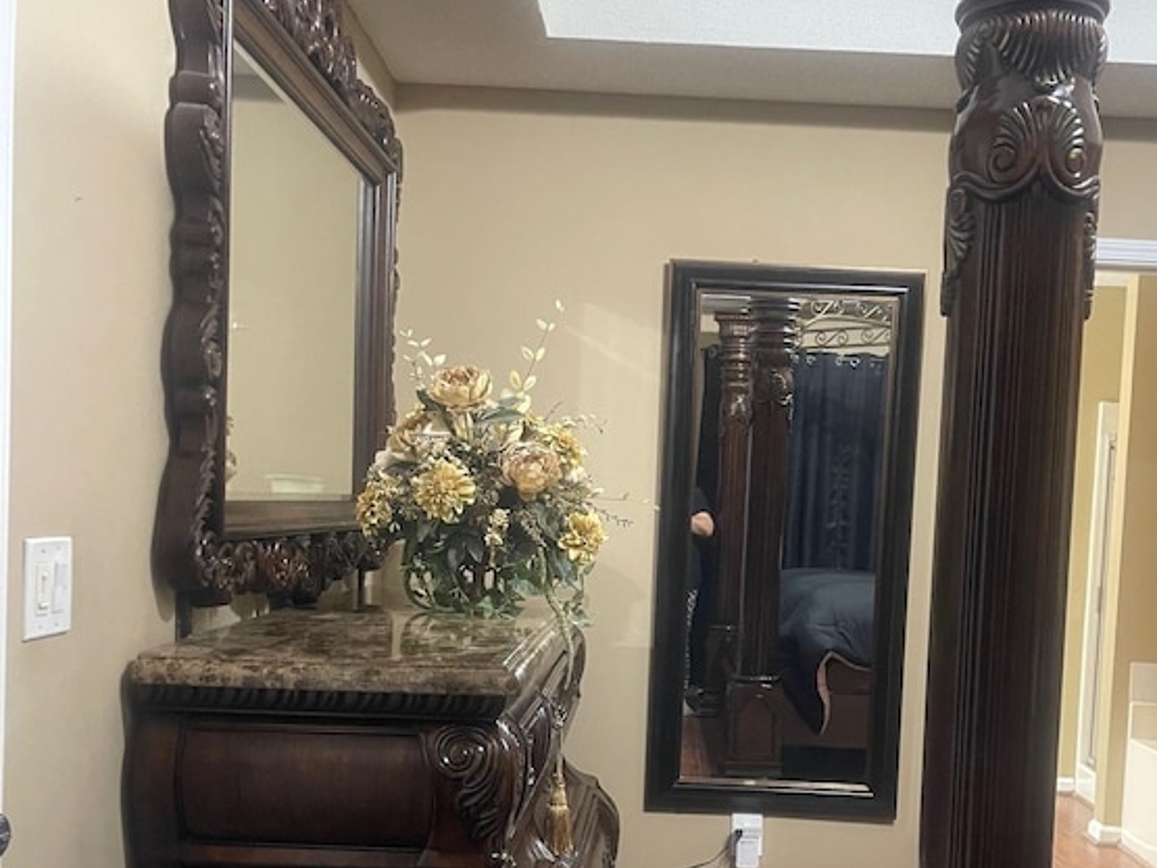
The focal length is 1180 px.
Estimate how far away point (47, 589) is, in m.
1.47
